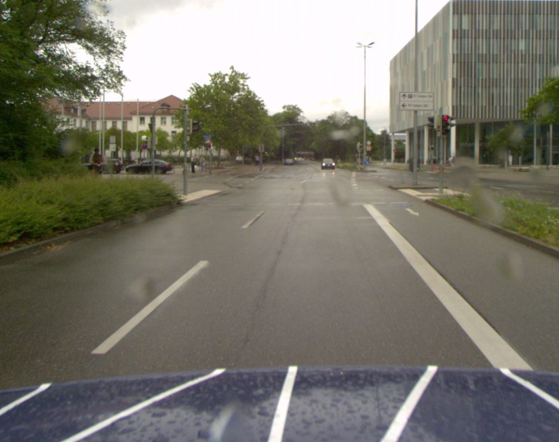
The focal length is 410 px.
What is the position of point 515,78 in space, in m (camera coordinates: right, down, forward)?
(39.59, -23.72, 64.69)

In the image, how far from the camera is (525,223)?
843 centimetres

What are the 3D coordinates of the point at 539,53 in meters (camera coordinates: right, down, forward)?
(43.54, -27.78, 63.98)

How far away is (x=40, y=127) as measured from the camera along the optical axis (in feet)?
54.9

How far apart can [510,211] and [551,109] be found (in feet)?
65.7

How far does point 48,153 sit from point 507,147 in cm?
5057

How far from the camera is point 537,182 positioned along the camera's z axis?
1162 inches

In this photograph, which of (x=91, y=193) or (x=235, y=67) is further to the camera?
(x=235, y=67)

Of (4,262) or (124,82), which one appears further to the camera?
(124,82)

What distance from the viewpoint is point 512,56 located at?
64.0 meters

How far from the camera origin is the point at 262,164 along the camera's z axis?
5753 cm

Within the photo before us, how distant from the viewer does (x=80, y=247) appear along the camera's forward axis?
821 cm

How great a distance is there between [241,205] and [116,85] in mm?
19444

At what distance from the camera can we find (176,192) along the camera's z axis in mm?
13485

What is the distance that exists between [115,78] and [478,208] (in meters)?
27.2

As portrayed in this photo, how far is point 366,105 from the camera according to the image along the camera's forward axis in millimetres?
45071

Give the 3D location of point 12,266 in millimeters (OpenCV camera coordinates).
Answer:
(-4112, 651, 6718)

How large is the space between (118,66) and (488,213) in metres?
25.3

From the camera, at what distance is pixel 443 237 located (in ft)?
28.0

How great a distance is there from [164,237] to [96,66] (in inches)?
991

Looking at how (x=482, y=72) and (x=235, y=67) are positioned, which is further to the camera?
(x=482, y=72)

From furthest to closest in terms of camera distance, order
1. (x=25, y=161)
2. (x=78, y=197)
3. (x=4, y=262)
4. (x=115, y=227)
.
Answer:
(x=25, y=161)
(x=115, y=227)
(x=78, y=197)
(x=4, y=262)

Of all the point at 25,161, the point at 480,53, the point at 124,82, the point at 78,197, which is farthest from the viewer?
the point at 480,53
